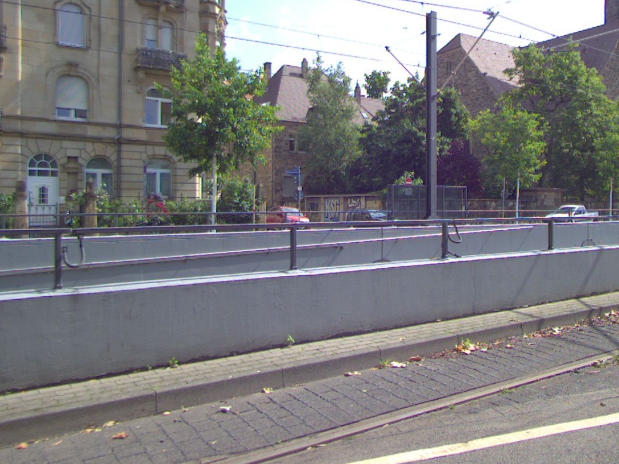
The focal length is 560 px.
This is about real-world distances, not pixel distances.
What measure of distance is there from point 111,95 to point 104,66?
142 cm

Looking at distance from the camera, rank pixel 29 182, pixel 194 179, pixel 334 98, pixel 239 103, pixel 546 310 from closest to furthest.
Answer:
pixel 546 310
pixel 239 103
pixel 29 182
pixel 194 179
pixel 334 98

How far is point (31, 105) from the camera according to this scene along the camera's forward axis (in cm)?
2846

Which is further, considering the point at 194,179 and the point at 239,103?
the point at 194,179

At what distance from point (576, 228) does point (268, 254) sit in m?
12.9

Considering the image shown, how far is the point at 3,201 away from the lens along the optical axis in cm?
2583

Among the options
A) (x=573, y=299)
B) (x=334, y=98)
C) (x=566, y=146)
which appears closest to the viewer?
(x=573, y=299)

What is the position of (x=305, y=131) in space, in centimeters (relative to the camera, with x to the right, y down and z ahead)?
(-24, -892, 5118)

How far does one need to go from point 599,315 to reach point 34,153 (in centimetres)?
2822

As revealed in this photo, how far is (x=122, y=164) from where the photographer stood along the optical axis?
30545mm

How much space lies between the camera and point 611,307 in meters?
7.17

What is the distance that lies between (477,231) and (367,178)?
121 ft

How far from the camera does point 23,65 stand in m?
28.2

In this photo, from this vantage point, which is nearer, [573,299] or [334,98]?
[573,299]

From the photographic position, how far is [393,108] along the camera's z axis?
4600cm

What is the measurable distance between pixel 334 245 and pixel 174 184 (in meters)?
19.0

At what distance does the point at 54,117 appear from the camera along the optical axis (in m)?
29.0

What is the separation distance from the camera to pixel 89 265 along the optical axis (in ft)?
39.5

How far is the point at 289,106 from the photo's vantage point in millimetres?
56295

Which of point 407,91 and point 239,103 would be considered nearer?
point 239,103

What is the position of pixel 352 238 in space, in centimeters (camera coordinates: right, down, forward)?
(119, 17, 1524)

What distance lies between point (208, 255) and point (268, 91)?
4768cm

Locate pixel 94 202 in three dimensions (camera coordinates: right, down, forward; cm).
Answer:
(-928, -129, 2564)
